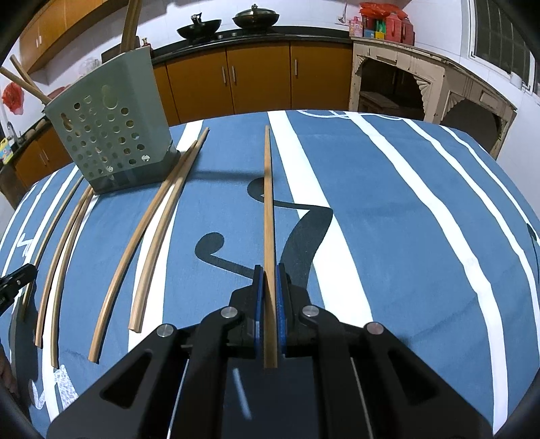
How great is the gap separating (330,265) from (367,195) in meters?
0.09

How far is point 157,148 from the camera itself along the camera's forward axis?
18.4 centimetres

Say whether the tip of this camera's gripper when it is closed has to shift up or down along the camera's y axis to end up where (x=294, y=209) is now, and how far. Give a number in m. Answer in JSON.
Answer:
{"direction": "up", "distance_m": 0.044}

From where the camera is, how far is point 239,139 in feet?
0.83

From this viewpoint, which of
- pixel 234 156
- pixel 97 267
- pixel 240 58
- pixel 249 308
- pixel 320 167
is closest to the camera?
pixel 249 308

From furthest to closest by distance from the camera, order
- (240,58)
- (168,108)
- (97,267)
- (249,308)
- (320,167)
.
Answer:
(168,108) > (240,58) > (320,167) > (97,267) > (249,308)

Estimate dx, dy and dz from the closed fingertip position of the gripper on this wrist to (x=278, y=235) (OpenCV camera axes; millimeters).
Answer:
(5, -24, 25)

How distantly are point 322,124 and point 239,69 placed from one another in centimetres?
110.8

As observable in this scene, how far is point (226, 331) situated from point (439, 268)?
16.1 centimetres

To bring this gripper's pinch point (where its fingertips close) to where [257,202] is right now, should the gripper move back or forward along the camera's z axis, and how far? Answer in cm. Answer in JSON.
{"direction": "forward", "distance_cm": 4.8}

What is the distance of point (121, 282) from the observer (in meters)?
0.13

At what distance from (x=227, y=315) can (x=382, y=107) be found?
3.820 feet

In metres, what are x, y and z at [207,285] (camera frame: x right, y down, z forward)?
(-0.041, 0.044, 0.129)

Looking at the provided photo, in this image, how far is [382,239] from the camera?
0.14 metres

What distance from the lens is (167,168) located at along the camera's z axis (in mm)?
206

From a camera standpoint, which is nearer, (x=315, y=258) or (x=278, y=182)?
(x=315, y=258)

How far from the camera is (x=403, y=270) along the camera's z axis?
12.7 centimetres

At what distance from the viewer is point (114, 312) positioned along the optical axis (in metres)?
0.11

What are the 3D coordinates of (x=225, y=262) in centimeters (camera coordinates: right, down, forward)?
(-3.0, 3.0, 14.1)

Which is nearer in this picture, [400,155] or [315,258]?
[315,258]

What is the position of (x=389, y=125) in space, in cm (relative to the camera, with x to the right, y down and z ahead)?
(20.6, -16.1, 28.9)

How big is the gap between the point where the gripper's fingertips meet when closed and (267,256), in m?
0.01

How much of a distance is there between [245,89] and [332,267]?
1333mm

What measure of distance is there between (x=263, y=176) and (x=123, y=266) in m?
0.15

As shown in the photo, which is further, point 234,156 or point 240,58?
point 240,58

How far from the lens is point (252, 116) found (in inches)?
11.82

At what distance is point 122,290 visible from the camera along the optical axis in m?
0.12
